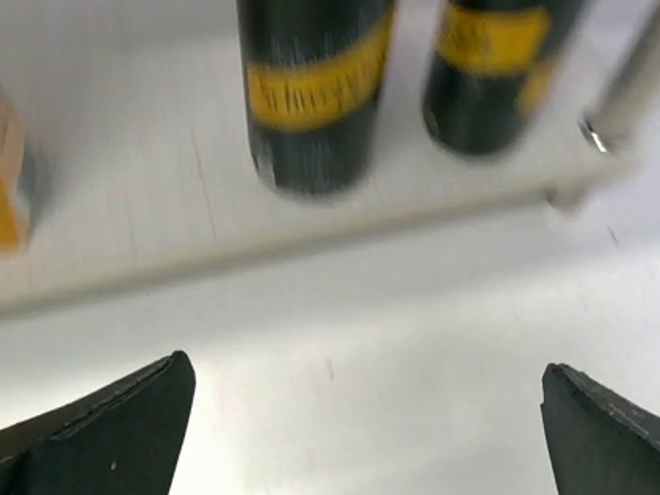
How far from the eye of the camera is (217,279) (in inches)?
13.68

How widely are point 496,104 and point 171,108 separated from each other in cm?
16.0

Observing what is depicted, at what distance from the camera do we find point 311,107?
0.24 m

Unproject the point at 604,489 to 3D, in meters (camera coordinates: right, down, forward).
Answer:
(0.048, 0.042, 0.100)

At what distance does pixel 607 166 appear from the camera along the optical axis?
0.32 m

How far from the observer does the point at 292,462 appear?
0.979 ft

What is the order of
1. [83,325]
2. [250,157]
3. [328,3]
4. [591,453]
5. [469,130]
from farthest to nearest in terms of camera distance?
[83,325] → [250,157] → [469,130] → [328,3] → [591,453]

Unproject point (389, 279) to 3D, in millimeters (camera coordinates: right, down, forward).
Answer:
(35, 19, 350)

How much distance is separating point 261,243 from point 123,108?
0.10 metres

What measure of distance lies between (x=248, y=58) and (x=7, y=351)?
203 mm

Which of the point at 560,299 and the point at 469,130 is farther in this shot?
the point at 560,299

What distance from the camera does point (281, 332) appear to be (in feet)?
1.09

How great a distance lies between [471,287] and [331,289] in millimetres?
80

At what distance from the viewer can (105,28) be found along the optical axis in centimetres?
34.7

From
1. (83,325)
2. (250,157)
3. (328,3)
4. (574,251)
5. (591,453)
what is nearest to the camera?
(591,453)

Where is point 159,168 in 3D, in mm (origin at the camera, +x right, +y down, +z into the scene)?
(-80, -37, 304)

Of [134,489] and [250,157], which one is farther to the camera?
[250,157]

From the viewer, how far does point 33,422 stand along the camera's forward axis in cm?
10.5

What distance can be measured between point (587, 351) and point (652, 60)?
0.509 feet

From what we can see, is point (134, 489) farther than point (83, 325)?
No

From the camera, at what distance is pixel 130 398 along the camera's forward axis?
11.7 cm

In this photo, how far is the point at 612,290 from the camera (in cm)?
35.0
